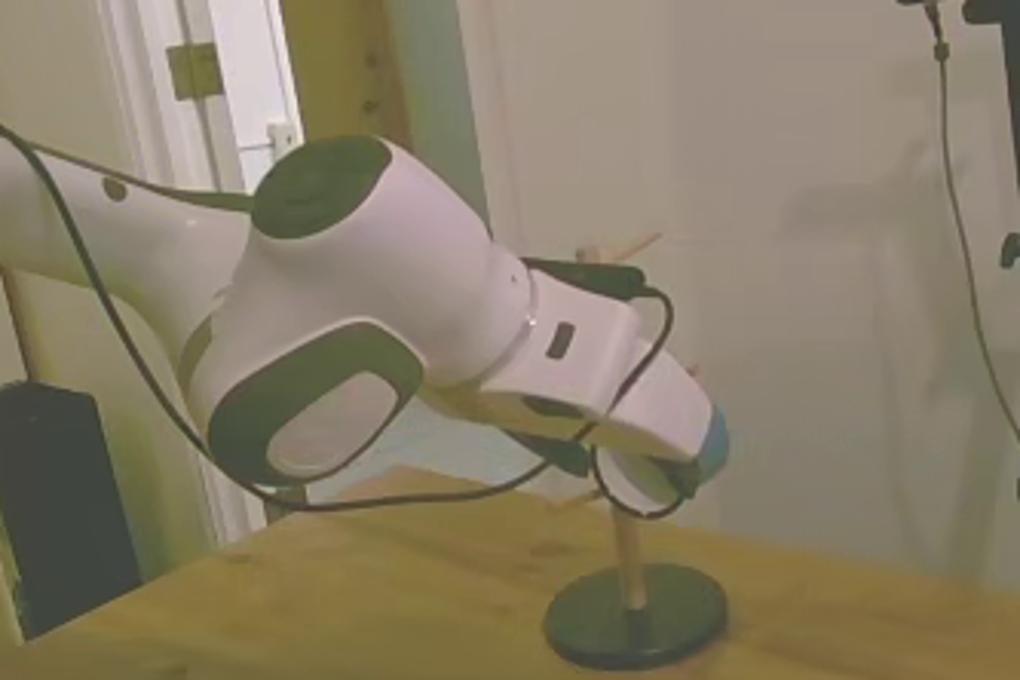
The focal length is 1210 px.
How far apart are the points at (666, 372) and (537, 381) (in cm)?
7.2
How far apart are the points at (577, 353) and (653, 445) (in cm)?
8.5
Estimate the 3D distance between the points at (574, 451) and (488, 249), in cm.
25.1
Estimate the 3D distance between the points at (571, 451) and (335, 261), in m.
0.31
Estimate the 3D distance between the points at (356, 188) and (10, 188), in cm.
15.8
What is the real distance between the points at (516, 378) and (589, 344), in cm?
4.2
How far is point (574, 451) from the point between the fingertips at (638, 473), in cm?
4.6
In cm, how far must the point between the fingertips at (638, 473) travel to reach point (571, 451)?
4.8
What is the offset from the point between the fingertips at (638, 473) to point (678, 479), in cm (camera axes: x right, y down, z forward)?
2.2, -0.4, -6.2
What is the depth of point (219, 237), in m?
0.63
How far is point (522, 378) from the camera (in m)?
0.63
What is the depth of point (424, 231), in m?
0.56
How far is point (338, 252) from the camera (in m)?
0.54
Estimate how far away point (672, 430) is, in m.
0.65
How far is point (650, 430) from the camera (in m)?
0.64
